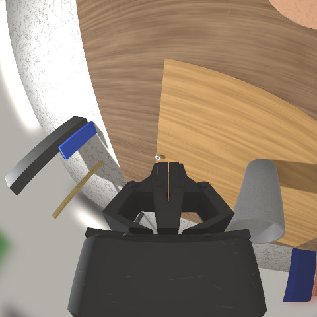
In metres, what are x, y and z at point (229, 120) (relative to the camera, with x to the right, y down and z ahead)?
(0.090, -0.050, 0.178)

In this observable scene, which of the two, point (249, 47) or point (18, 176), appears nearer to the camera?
point (249, 47)

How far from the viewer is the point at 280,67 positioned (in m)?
0.104

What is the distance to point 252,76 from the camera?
0.421 ft

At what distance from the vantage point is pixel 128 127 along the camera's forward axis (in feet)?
0.930

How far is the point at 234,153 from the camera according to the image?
206 mm

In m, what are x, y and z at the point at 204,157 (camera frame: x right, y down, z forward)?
(0.074, -0.002, 0.242)

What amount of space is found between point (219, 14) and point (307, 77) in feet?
0.374

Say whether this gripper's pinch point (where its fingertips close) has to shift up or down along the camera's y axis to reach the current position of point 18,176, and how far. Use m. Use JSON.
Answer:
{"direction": "down", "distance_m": 0.187}

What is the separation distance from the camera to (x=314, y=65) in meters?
0.077

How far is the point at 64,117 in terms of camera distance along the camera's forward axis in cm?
227.4

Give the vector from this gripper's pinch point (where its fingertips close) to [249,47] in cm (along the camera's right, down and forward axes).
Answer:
(8.4, -12.7, -0.6)

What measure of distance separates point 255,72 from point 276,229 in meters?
0.186

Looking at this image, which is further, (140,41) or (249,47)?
(140,41)

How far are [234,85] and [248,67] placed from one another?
2.9cm

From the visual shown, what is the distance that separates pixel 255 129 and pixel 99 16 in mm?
275

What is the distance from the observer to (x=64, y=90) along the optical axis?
5.824 ft

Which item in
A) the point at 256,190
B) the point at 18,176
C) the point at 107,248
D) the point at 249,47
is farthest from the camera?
the point at 18,176

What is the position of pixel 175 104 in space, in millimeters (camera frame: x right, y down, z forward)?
(23, -75, 203)

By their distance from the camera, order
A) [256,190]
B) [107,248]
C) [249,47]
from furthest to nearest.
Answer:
[256,190] > [249,47] > [107,248]

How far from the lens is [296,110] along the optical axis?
0.120 meters

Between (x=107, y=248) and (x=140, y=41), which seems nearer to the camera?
(x=107, y=248)

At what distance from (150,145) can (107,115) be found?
0.107m

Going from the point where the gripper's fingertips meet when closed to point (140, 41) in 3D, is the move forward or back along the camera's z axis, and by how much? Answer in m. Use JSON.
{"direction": "forward", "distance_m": 0.046}

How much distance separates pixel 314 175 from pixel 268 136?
0.111m

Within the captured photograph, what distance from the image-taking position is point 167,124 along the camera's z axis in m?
0.234

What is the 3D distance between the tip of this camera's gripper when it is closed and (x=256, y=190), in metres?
0.111
